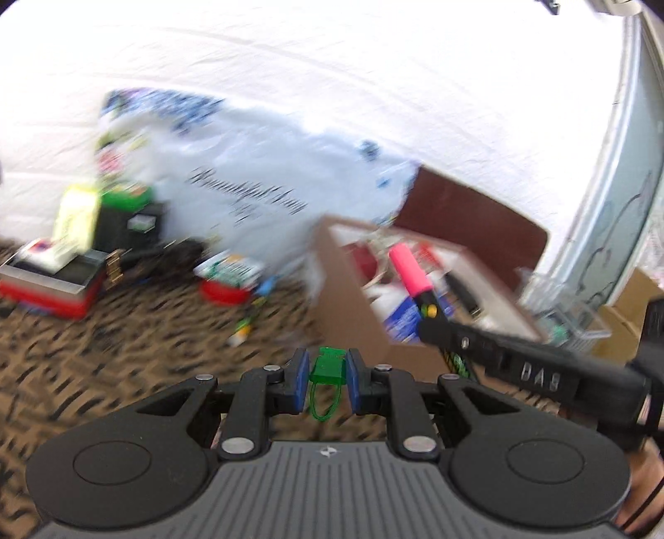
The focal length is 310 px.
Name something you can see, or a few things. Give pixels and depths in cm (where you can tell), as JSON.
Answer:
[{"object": "red-and-grey case", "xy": [50, 286]}, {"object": "white printed bag", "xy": [249, 191], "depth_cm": 41.2}, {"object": "pink-capped marker", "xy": [411, 274], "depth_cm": 20.7}, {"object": "small green plastic tag", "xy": [328, 367]}, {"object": "red tape roll", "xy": [224, 292], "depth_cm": 39.2}, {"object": "cardboard box", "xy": [349, 299], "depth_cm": 33.2}]

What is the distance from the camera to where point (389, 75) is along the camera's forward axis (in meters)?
0.40

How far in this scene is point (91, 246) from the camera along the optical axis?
0.34 meters

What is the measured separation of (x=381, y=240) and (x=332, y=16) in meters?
0.34

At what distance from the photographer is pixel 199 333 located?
33.3 centimetres

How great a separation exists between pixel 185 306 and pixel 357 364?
31.0cm

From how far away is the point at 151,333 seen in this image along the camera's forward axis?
30.3cm

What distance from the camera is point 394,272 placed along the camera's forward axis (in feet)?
1.31

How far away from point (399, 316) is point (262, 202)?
25.1 centimetres

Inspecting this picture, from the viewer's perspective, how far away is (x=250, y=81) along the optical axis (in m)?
0.35

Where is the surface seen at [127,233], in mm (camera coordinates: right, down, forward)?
(-269, -64, 350)

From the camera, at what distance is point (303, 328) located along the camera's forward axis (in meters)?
0.41

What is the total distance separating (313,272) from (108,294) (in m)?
0.29

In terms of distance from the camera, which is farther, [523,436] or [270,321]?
[270,321]

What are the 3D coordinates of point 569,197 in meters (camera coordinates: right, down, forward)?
(0.706, -0.246, 0.672)

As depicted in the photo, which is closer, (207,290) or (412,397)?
(412,397)

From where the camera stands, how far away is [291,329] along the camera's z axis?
39.4 centimetres

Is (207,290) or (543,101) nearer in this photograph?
(207,290)
